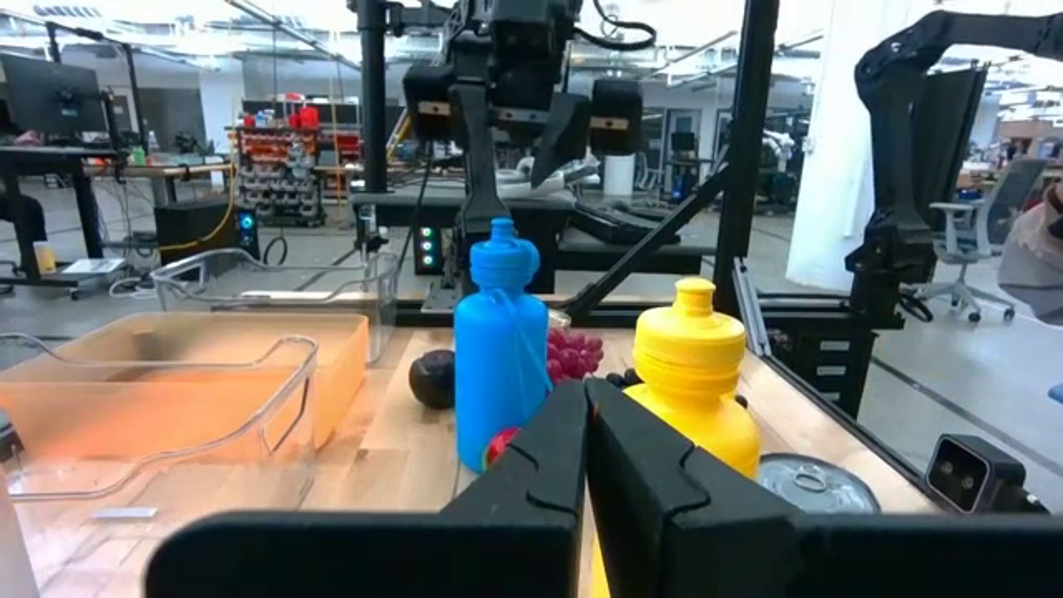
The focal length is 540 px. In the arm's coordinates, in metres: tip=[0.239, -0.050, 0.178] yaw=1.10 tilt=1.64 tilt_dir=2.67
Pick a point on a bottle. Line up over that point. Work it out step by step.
Bottle: at (500, 348)
Going straight down, the gripper lands: below the image
Error right in the image ≈ -0.033 m
Error up in the image ≈ 0.261 m
Image right, in the arm's axes = (cos(yaw), sin(yaw)) = (cos(1.10), sin(1.10)) = (0.454, 0.891)
Image up, in the arm's axes = (-sin(yaw), cos(yaw)) = (-0.891, 0.454)
Move = error right × image right + error up × image up = -0.033 × (0.454, 0.891) + 0.261 × (-0.891, 0.454) = (-0.248, 0.089) m
Goal = tip + move = (0.239, -0.050) + (-0.248, 0.089) = (-0.009, 0.039) m
Distance to move = √((-0.248)² + 0.089²) = 0.263 m
Already lined up (within 0.02 m)? 0.263 ≥ 0.02, so no
